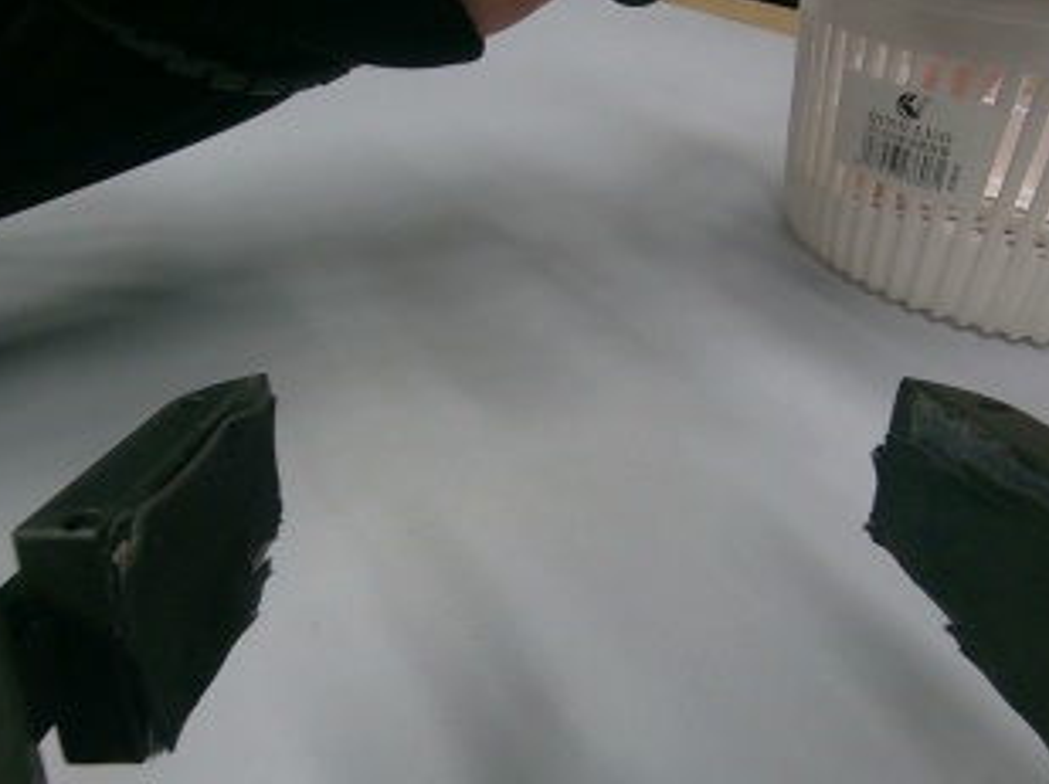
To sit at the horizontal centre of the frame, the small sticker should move left.
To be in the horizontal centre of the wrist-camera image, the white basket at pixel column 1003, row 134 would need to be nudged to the left.
